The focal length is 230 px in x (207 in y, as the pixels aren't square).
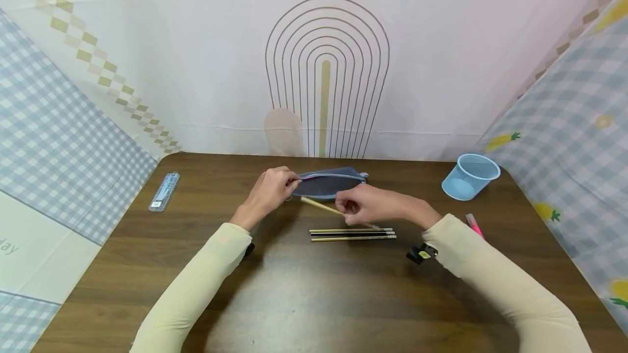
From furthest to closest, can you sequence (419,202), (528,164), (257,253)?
(528,164), (257,253), (419,202)

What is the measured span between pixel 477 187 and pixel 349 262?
382 mm

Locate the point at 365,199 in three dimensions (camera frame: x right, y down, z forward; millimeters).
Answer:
(91, 42, 396)

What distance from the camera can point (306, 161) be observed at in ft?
2.271

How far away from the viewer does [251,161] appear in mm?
698

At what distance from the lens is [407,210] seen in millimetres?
373

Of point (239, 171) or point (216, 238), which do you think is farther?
point (239, 171)

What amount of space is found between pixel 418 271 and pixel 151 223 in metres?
0.599

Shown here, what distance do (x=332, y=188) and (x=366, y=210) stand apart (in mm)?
216

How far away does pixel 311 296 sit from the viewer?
44.1 centimetres

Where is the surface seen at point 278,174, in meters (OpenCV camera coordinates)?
(-0.065, -0.006, 0.458)

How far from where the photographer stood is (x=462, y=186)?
583mm

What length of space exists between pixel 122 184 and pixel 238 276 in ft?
1.222

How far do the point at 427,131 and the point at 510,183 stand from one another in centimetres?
29.9

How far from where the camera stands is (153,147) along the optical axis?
651mm

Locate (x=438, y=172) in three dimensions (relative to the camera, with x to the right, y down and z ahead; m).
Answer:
(0.367, -0.014, 0.681)

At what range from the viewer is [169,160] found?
693 millimetres

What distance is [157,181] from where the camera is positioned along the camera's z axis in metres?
0.629

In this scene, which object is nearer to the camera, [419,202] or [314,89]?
[419,202]

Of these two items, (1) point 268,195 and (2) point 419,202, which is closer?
(2) point 419,202

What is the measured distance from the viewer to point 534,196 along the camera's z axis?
59.2 centimetres

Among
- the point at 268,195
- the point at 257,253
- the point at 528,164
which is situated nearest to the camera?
the point at 268,195

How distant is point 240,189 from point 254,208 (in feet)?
0.691
